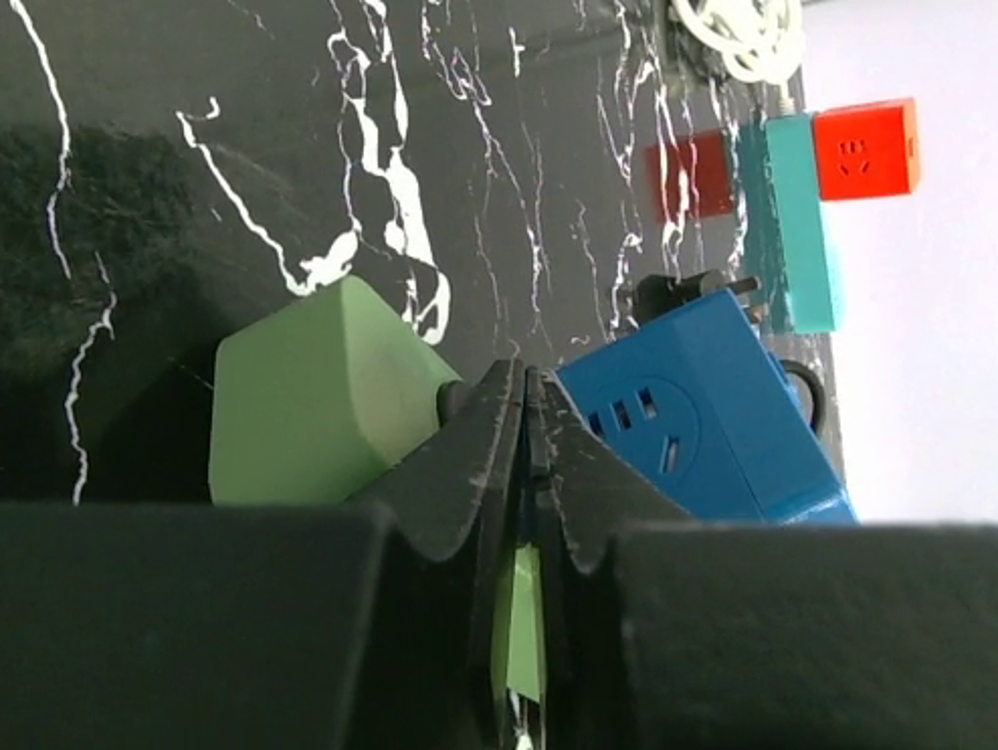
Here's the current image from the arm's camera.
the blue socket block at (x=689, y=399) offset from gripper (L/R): 3.4 cm right
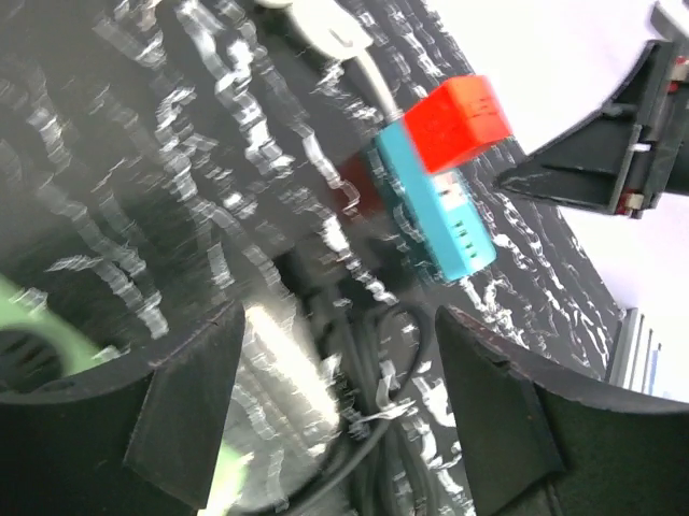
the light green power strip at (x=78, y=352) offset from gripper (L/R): 11.4 cm left
